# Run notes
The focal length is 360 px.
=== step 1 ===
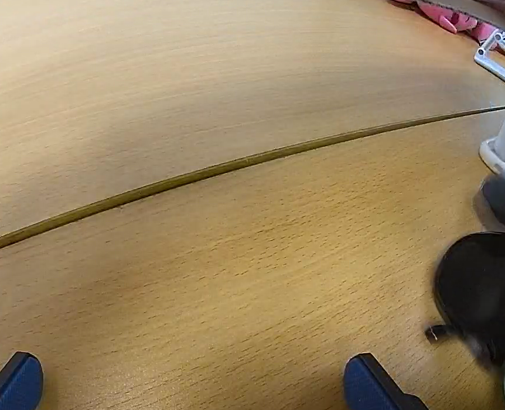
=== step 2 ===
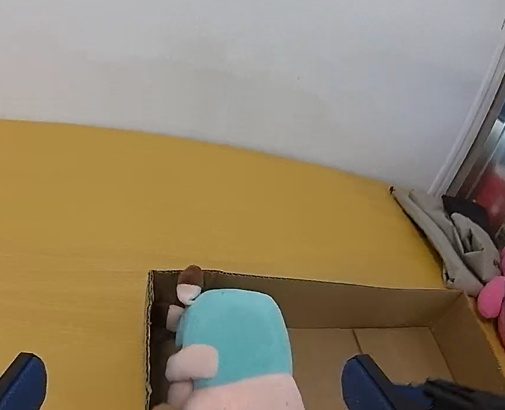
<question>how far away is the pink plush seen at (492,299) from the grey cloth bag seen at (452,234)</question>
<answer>About 201 millimetres</answer>
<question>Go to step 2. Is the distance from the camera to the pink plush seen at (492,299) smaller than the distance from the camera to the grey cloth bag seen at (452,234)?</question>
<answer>Yes</answer>
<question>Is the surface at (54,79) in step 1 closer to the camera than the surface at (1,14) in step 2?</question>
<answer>Yes</answer>
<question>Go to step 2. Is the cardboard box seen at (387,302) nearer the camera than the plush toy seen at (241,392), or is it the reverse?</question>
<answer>The plush toy</answer>
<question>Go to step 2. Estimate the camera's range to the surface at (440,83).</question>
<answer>About 842 millimetres</answer>
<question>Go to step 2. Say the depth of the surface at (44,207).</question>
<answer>About 444 millimetres</answer>
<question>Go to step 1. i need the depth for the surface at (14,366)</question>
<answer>About 79 millimetres</answer>
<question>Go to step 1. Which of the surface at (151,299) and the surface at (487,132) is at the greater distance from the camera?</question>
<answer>The surface at (487,132)</answer>
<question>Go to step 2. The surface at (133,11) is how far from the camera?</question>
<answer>About 588 millimetres</answer>
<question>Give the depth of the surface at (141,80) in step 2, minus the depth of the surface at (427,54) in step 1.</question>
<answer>306 millimetres</answer>
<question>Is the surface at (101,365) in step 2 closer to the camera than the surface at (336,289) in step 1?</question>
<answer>No</answer>
